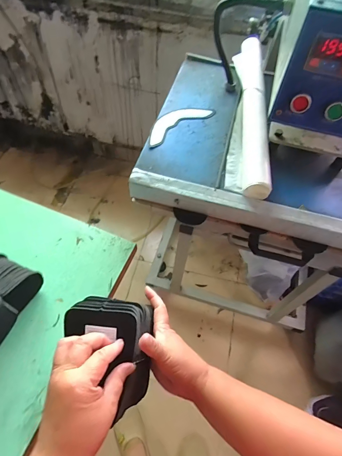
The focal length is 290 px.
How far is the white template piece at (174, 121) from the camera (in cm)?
70.2
